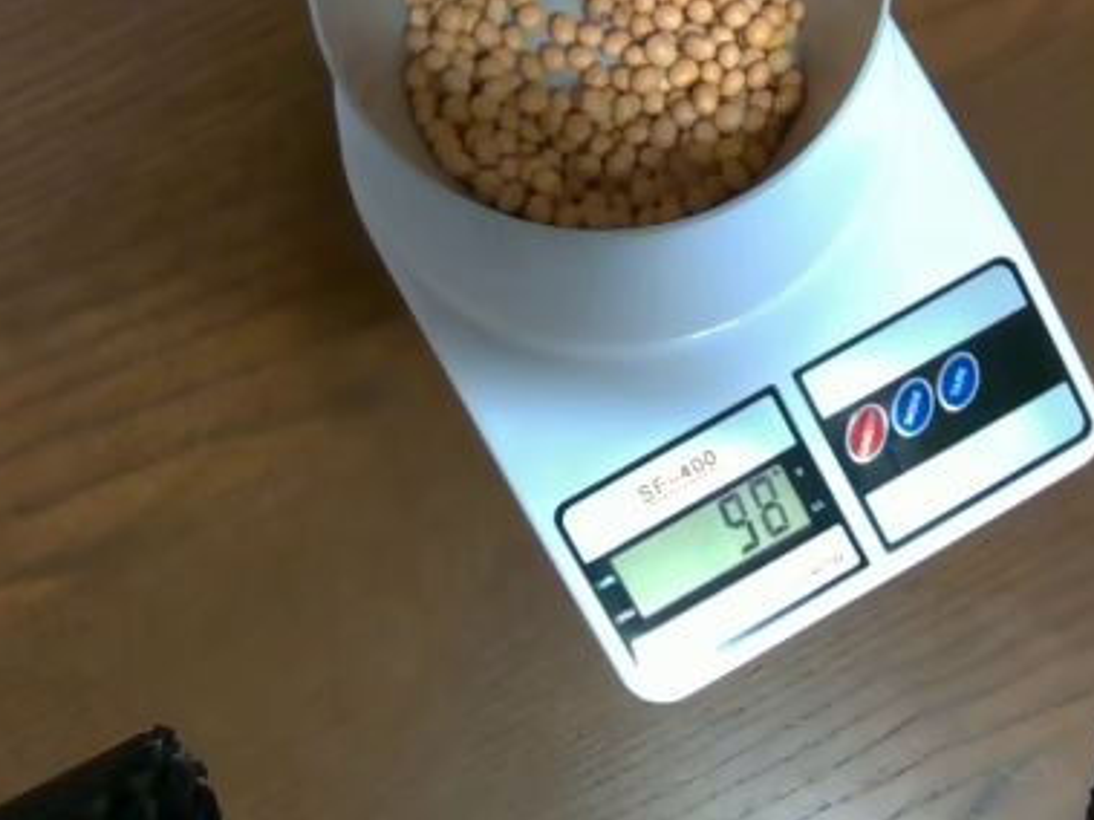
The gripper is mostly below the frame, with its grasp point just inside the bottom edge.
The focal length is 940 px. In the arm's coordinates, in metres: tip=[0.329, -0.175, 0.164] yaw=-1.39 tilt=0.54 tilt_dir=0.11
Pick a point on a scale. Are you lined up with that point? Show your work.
Scale: at (593, 411)
Spot straight below the gripper: (623, 645)
Gap right in the picture ≈ -0.009 m
Gap up in the picture ≈ 0.061 m
Picture right, in the arm's axes = (cos(yaw), sin(yaw)) = (cos(-1.39), sin(-1.39)) = (0.180, -0.984)
Picture up, in the arm's axes = (-sin(yaw), cos(yaw)) = (0.984, 0.180)
Move = gap right · picture right + gap up · picture up = -0.009 · (0.180, -0.984) + 0.061 · (0.984, 0.180) = (0.058, 0.020) m
Goal = tip + move = (0.329, -0.175) + (0.058, 0.020) = (0.387, -0.155) m
Length of the move = √(0.058² + 0.020²) = 0.061 m
Lined up (within 0.02 m)? 0.061 ≥ 0.02, so no
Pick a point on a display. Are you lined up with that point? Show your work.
Display: at (720, 535)
Spot straight below the gripper: (623, 645)
Gap right in the picture ≈ 0.025 m
Gap up in the picture ≈ 0.029 m
Picture right, in the arm's axes = (cos(yaw), sin(yaw)) = (cos(-1.39), sin(-1.39)) = (0.180, -0.984)
Picture up, in the arm's axes = (-sin(yaw), cos(yaw)) = (0.984, 0.180)
Move = gap right · picture right + gap up · picture up = 0.025 · (0.180, -0.984) + 0.029 · (0.984, 0.180) = (0.033, -0.019) m
Goal = tip + move = (0.329, -0.175) + (0.033, -0.019) = (0.362, -0.194) m
Length of the move = √(0.033² + (-0.019)²) = 0.038 m
Lined up (within 0.02 m)? 0.038 ≥ 0.02, so no
